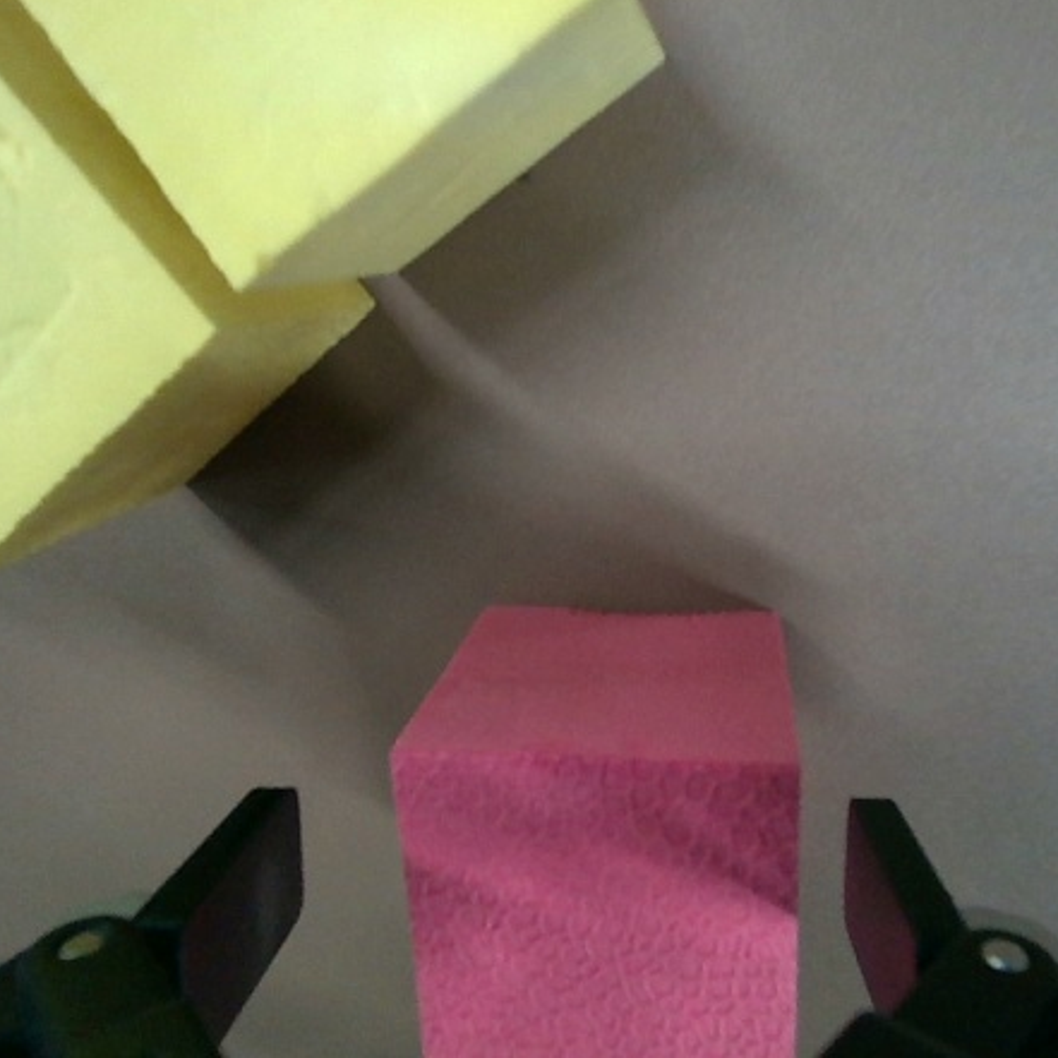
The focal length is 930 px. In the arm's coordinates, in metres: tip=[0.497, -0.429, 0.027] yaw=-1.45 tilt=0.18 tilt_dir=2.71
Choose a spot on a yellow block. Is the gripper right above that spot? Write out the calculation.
Yellow block: pixel (58, 351)
Going straight down, the gripper lands at: (575, 844)
Offset right in the image ≈ -0.064 m
Offset up in the image ≈ 0.090 m
Image right, in the arm's axes = (cos(yaw), sin(yaw)) = (cos(-1.45), sin(-1.45)) = (0.121, -0.993)
Image up, in the arm's axes = (-sin(yaw), cos(yaw)) = (0.993, 0.121)
Move = offset right × image right + offset up × image up = -0.064 × (0.121, -0.993) + 0.090 × (0.993, 0.121) = (0.082, 0.074) m
Target = tip + move = (0.497, -0.429) + (0.082, 0.074) = (0.579, -0.355) m
Distance to move = √(0.082² + 0.074²) = 0.110 m
Lined up (within 0.02 m)? 0.110 ≥ 0.02, so no
